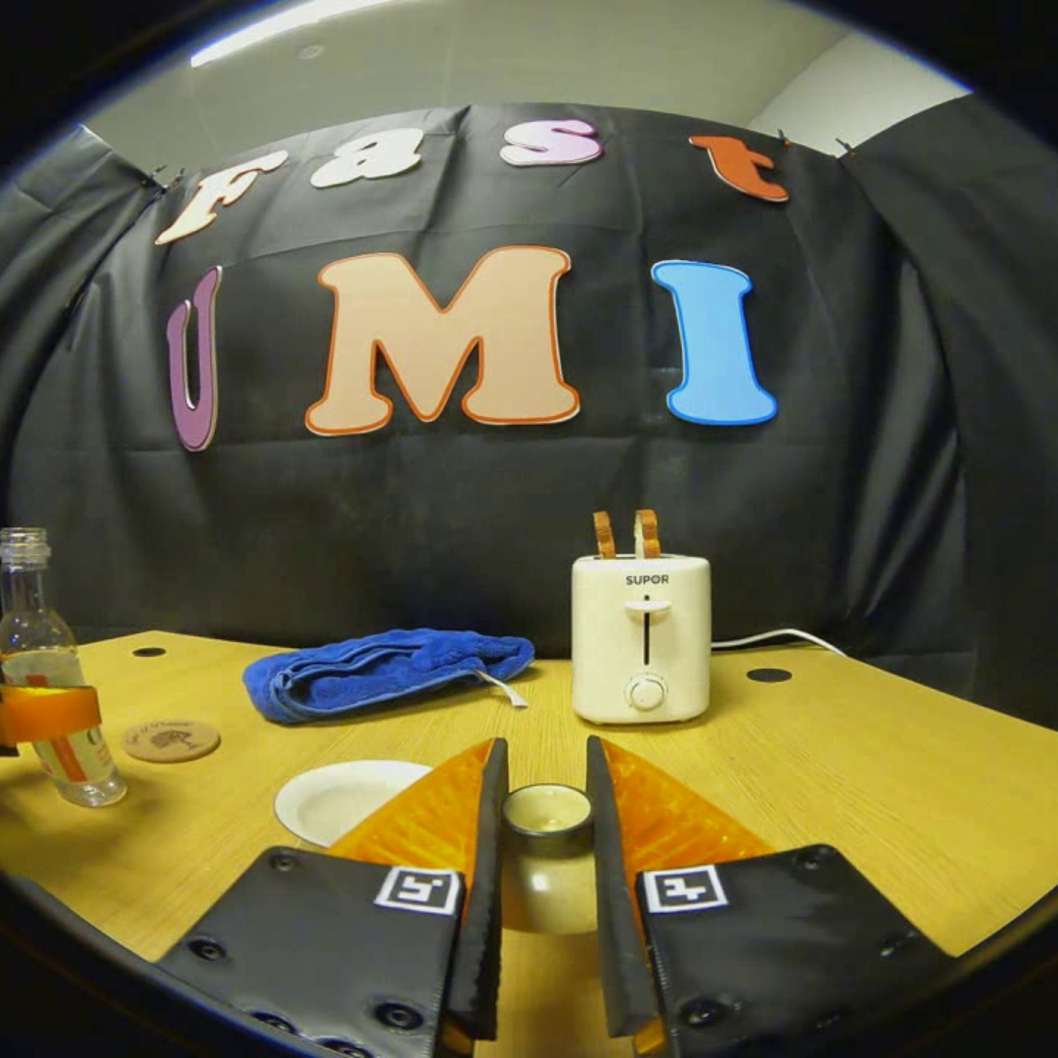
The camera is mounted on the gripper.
[INFO] breadth of the white toaster at (639, 597) (centimeters): 13
